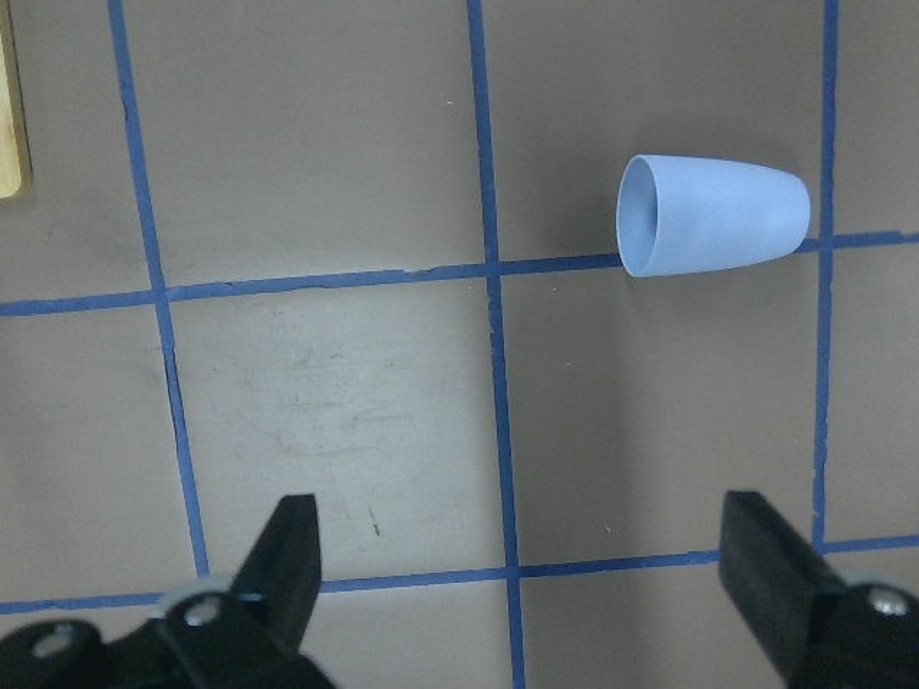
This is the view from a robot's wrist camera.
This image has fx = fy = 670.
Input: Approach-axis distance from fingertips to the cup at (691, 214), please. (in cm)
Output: 26.5
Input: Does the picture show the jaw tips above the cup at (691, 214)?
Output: no
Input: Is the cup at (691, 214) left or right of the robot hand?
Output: right
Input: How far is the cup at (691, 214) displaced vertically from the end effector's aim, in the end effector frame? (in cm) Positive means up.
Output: 6.3
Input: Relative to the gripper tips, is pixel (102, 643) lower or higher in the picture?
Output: lower
